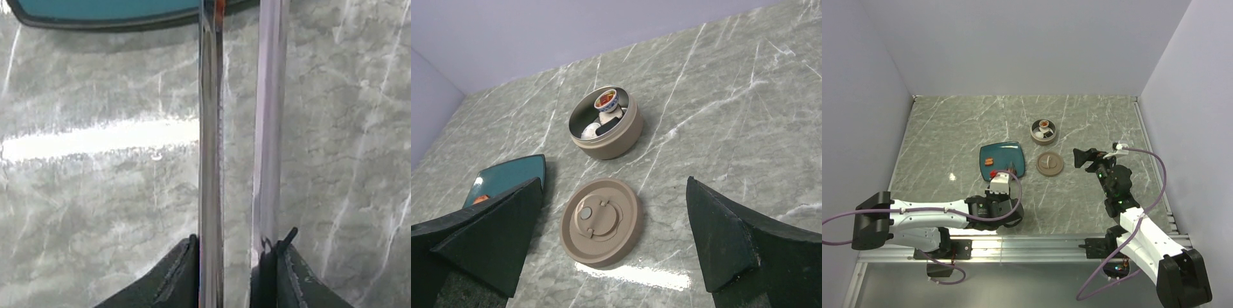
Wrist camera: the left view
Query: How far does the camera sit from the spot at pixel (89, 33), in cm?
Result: 23.5 centimeters.
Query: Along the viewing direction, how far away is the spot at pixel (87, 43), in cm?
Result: 23.5 centimeters.
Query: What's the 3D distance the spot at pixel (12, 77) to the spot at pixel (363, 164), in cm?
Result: 17.6 centimeters.
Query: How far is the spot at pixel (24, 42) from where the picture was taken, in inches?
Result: 9.3 inches.
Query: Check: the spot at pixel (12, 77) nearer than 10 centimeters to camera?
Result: Nope.
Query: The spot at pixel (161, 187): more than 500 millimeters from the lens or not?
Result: Nope.
